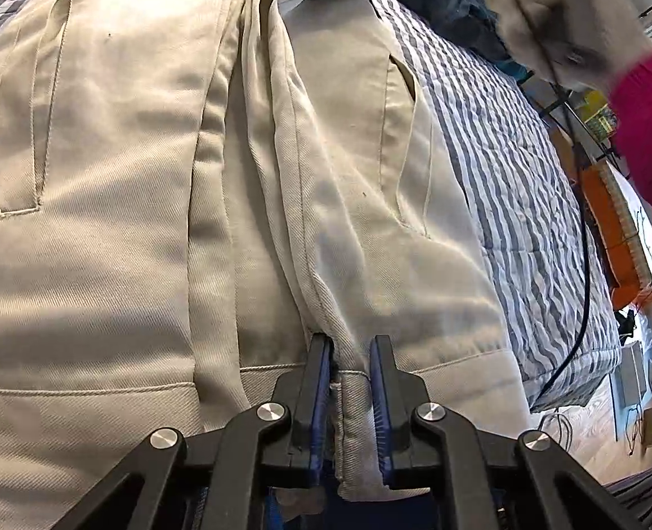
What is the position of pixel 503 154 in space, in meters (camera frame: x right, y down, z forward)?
(0.206, -0.130, 0.354)

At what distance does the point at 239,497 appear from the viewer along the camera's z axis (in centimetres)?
5.3

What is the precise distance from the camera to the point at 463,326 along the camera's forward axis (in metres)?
0.143

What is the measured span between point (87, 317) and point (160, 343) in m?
0.025

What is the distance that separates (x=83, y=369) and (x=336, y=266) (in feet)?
0.315

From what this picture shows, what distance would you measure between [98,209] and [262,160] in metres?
0.072

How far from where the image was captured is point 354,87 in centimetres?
18.9

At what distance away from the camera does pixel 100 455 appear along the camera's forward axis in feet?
0.247

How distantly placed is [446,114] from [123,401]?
1.129 feet

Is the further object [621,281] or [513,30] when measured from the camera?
[621,281]

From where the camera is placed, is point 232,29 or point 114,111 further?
point 232,29

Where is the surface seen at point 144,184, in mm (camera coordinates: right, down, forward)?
(-66, -29, 111)

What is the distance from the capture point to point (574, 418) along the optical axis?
2.585 feet

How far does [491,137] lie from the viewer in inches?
13.93

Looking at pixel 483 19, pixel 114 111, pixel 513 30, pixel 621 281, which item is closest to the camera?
pixel 114 111

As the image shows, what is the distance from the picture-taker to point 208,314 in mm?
112

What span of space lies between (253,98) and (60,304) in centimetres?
12.1

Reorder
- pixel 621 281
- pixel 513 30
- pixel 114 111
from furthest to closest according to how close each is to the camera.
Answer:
pixel 621 281 → pixel 513 30 → pixel 114 111

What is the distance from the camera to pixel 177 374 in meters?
0.096

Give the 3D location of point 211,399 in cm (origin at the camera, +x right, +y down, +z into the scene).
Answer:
(-3.7, 4.3, 10.2)

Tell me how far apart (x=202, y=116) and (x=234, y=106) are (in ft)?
0.067

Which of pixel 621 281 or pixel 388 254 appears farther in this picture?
pixel 621 281

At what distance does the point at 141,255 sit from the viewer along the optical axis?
10.4 centimetres
